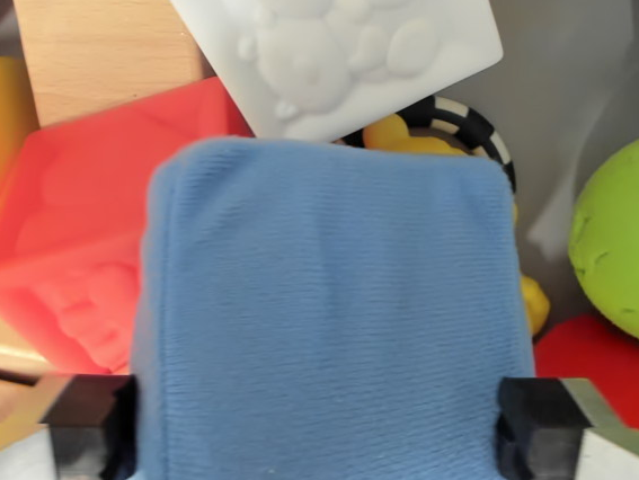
the depth at point (x=539, y=145)? [cm] Digits only. 17.5
Is point (x=287, y=441) or is point (x=382, y=138) the farther one from the camera? point (x=382, y=138)
What's the camera depth reading for point (x=114, y=70)? [cm] Digits only. 15.3
need distance point (x=401, y=143) to point (x=539, y=145)
[cm] Digits only. 5.0
What depth does the camera see point (x=401, y=143) at? [cm] Digits only. 15.6
What distance is point (x=186, y=53) from the camera at? [cm] Digits only. 15.2
Distance of point (x=77, y=109) from the lens? [cm] Digits only. 15.6
